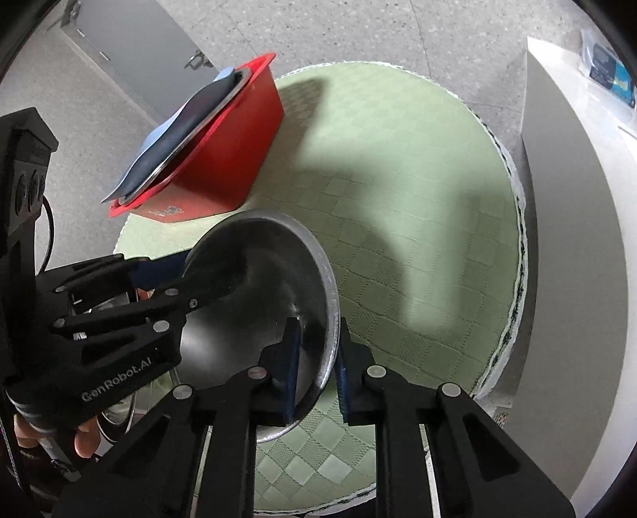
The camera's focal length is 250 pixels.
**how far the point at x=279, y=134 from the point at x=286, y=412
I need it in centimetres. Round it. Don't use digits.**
twenty-six centimetres

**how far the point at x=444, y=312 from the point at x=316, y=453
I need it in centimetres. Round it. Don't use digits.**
ten centimetres

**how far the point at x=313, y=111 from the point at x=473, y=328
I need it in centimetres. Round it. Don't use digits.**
twenty-five centimetres

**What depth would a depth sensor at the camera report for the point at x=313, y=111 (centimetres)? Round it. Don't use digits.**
twenty-four centimetres

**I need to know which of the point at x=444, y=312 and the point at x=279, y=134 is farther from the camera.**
the point at x=279, y=134

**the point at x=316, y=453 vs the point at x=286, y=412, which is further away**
the point at x=316, y=453

